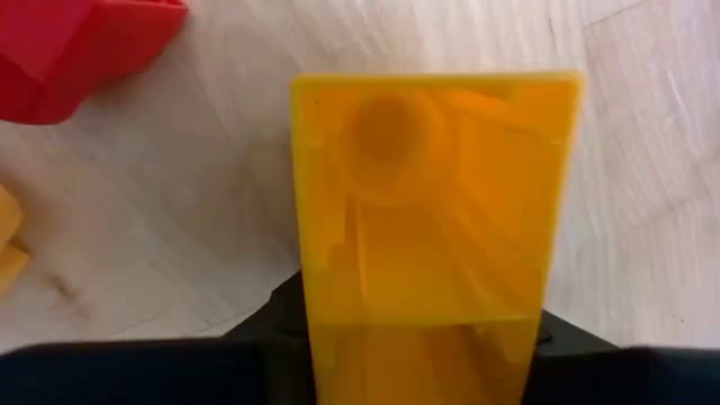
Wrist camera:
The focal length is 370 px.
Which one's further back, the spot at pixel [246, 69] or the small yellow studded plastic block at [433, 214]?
the spot at pixel [246, 69]
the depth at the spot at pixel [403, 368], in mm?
65mm
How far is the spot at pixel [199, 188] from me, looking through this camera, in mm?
100mm
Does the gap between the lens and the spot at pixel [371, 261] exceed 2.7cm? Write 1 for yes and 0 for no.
1
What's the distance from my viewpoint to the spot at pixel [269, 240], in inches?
4in
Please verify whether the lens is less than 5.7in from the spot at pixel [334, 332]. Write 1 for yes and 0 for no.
1
